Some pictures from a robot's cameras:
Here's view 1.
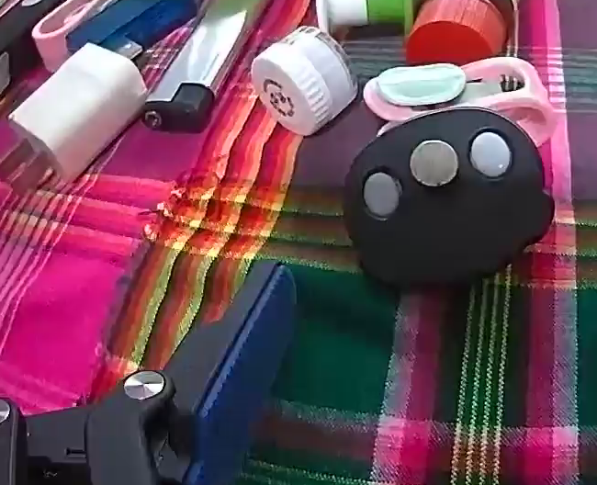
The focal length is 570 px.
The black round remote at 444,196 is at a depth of 4.5 inches.
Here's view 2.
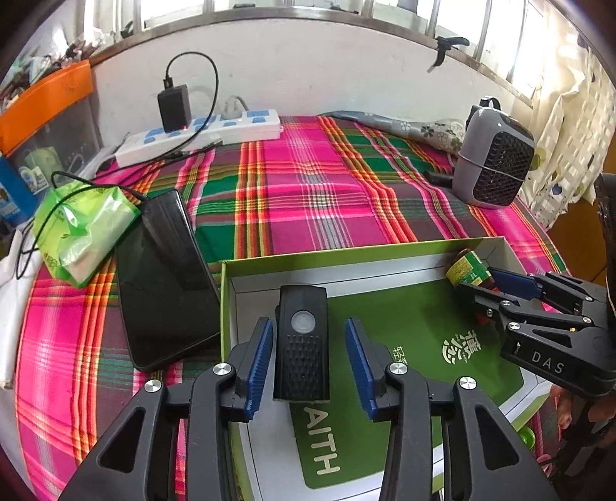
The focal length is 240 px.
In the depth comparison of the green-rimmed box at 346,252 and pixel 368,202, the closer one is the green-rimmed box at 346,252.
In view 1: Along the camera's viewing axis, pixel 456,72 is 5.2 inches out.
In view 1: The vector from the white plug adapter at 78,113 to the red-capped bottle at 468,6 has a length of 4.7 inches.
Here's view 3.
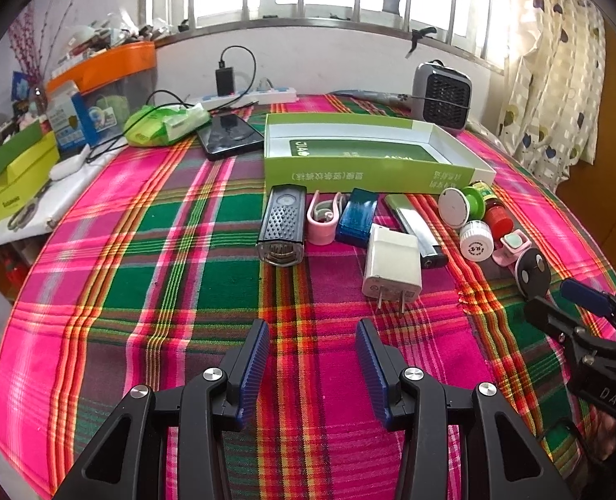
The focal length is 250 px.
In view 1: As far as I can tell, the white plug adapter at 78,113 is 6.3 inches from the camera.
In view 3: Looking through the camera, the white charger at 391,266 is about 5.3 inches away.
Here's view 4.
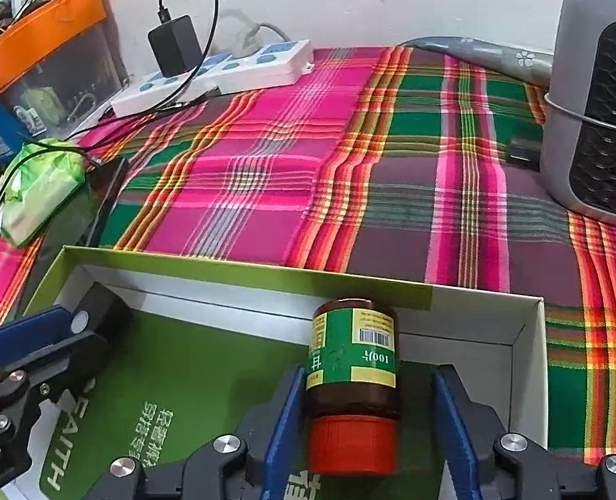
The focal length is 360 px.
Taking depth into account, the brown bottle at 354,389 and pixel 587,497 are 2.8 inches apart.
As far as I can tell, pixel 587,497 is 1.9 inches from the camera.
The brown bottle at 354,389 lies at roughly 3.9 inches from the camera.
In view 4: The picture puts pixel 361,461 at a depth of 3.4 inches.
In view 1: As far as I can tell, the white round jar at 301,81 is 5.6 inches from the camera.
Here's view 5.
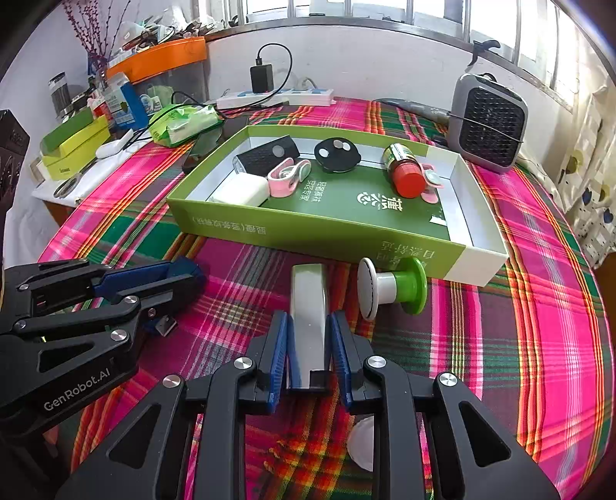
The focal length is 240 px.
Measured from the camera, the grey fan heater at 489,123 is 7.9 inches away.
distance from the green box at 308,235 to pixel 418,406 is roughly 4.2 inches
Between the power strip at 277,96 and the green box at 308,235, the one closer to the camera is the green box.
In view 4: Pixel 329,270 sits 6.6 inches from the camera.
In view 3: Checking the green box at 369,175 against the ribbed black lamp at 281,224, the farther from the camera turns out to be the green box.
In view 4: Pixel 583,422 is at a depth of 3.7 inches.
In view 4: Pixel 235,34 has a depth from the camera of 16.6 inches.
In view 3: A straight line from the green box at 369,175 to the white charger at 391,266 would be 3.9 inches long.
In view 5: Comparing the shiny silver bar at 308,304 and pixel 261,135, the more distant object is pixel 261,135.
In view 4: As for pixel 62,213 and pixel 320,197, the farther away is pixel 62,213.
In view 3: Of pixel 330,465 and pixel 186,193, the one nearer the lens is pixel 330,465.
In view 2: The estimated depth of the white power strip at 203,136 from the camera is 10.4 inches.
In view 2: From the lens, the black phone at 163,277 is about 5.7 inches away.
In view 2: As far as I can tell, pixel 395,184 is 9.7 inches from the camera.
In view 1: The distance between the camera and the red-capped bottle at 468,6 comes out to 5.5 inches.
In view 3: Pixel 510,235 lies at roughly 6.1 inches from the camera.
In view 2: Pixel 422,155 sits 12.6 inches from the camera.
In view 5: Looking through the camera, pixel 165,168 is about 10.1 inches away.
